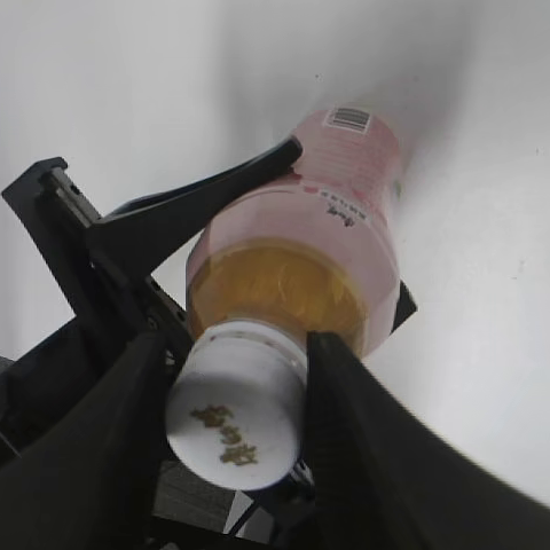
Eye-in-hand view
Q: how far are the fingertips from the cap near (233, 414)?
That's about 1.3 centimetres.
